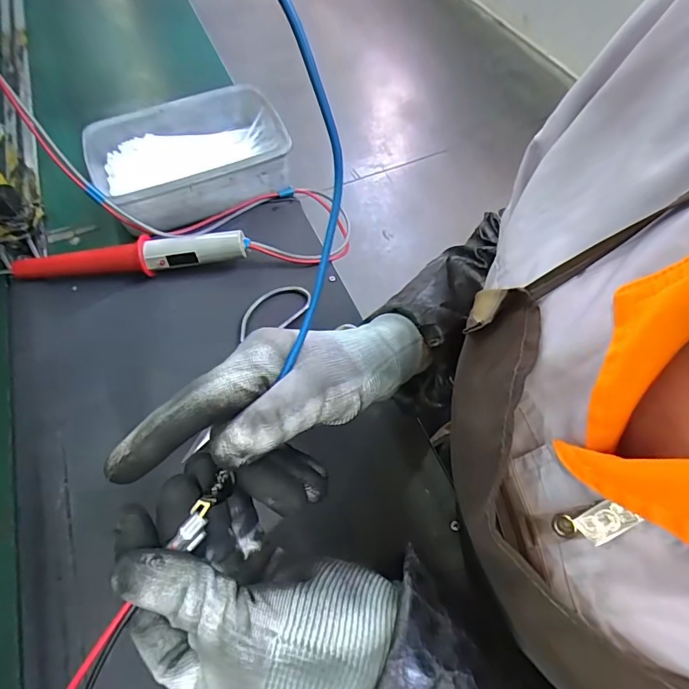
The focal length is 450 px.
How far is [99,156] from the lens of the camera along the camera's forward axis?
0.565 m

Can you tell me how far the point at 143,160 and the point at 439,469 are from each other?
50.8cm

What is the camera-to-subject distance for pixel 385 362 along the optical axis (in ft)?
0.882

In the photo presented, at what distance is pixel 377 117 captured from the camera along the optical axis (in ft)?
6.441

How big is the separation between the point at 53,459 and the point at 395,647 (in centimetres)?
35.1

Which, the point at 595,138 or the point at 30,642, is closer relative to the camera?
the point at 595,138

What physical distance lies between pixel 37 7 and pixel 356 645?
43.70 inches

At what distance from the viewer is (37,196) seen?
0.581 m

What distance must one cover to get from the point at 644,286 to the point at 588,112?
0.094 meters

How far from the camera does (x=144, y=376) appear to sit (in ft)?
1.453

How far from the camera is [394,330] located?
288mm

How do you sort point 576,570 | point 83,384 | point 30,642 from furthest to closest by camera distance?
point 83,384, point 30,642, point 576,570

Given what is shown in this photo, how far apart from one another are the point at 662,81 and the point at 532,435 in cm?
16.3

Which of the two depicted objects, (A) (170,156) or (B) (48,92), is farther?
(B) (48,92)

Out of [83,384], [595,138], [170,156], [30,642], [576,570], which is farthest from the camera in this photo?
[170,156]

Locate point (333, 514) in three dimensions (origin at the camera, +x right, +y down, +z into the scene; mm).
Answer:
(-9, 135, 359)

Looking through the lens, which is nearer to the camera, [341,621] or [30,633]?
[341,621]

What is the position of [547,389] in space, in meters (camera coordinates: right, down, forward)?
(0.096, 0.021, 0.214)

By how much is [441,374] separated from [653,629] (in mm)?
175

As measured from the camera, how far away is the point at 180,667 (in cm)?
19.4

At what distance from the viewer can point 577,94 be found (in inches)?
8.77

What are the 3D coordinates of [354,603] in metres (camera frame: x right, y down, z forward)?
(0.004, 0.114, 0.199)

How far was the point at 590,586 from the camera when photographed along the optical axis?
17.8 cm
